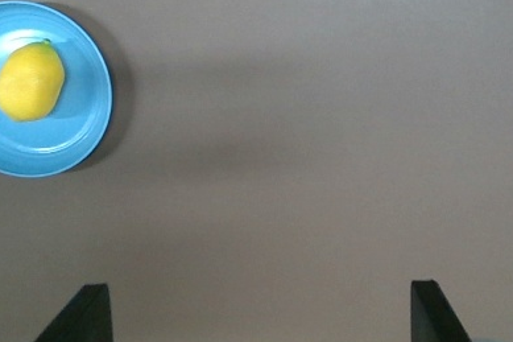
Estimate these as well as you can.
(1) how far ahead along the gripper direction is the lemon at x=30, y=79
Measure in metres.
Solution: 0.366 metres
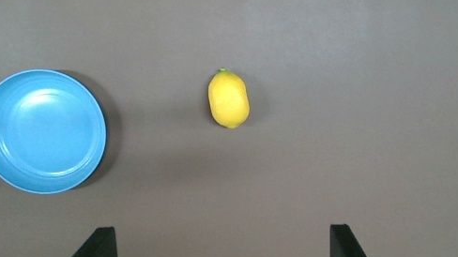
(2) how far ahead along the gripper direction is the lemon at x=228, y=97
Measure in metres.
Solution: 0.373 metres
